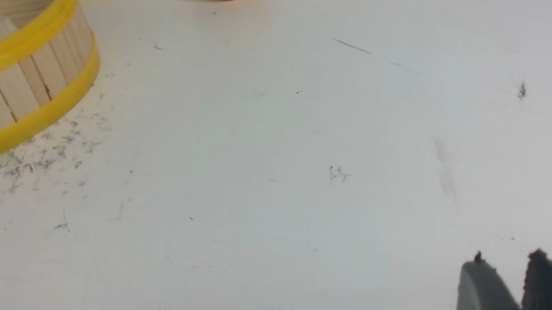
Between the spot at (466,34) and the spot at (511,154), the one closer to the camera is the spot at (511,154).
The spot at (465,107) lies at roughly 35.3 centimeters from the camera.
The camera sees the spot at (392,53) at a depth of 41.3 centimeters.
From the camera, the spot at (459,58) is more distant than the spot at (425,258) by 13.6 centimeters.
Relative to the camera, the spot at (346,60) sits at a depth of 41.2 centimeters.
